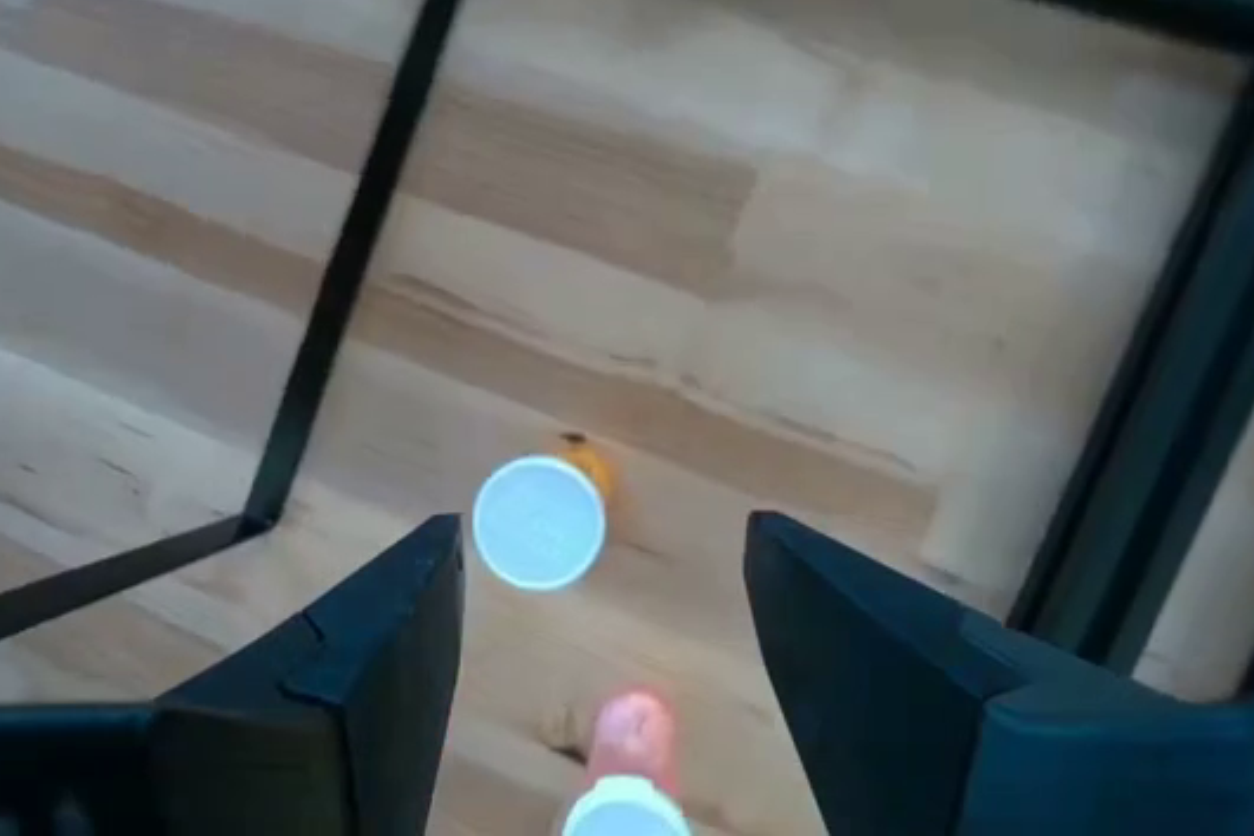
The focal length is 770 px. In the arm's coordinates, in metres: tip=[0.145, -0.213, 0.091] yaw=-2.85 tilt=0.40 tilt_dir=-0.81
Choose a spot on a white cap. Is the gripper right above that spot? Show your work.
White cap: at (537, 513)
Spot straight below the gripper: (652, 479)
Offset right in the image ~ -0.019 m
Offset up in the image ~ -0.002 m
Image right, in the arm's axes = (cos(yaw), sin(yaw)) = (cos(-2.85), sin(-2.85)) = (-0.958, -0.287)
Image up, in the arm's axes = (-sin(yaw), cos(yaw)) = (0.287, -0.958)
Move = offset right * image right + offset up * image up = -0.019 * (-0.958, -0.287) + (-0.002) * (0.287, -0.958) = (0.018, 0.007) m
Goal = tip + move = (0.145, -0.213) + (0.018, 0.007) = (0.163, -0.206) m
Length of the move = sqrt(0.018**2 + 0.007**2) = 0.019 m
Lined up (within 0.02 m)? 0.019 < 0.02, so yes
